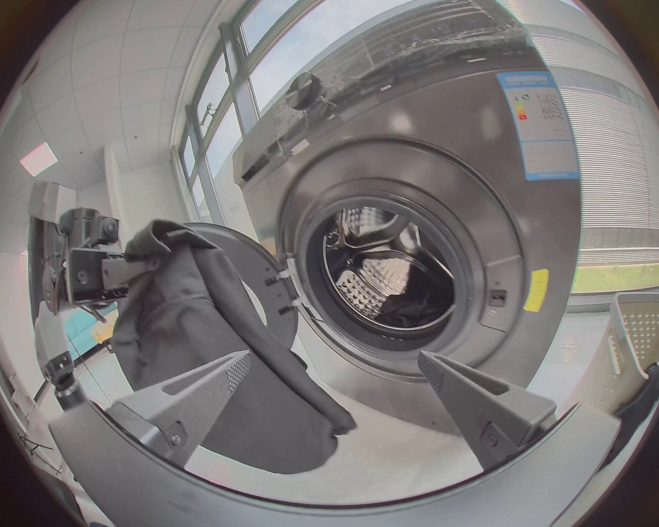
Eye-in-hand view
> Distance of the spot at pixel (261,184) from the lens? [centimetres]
34.1 cm.
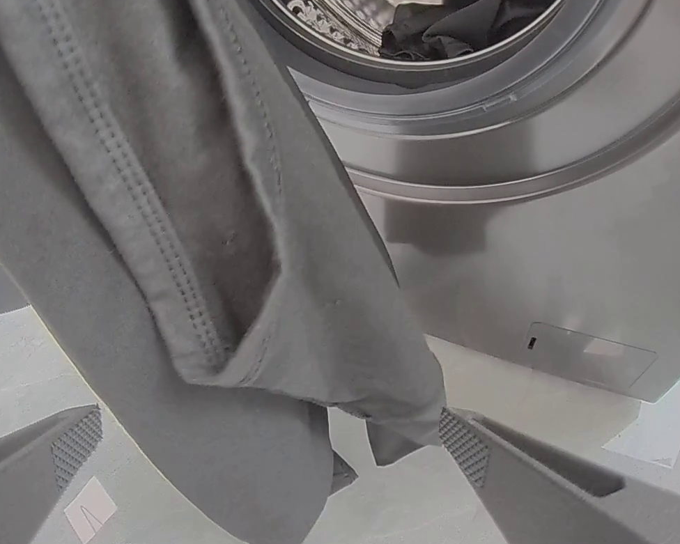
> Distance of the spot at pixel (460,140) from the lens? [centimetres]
24.7 cm.
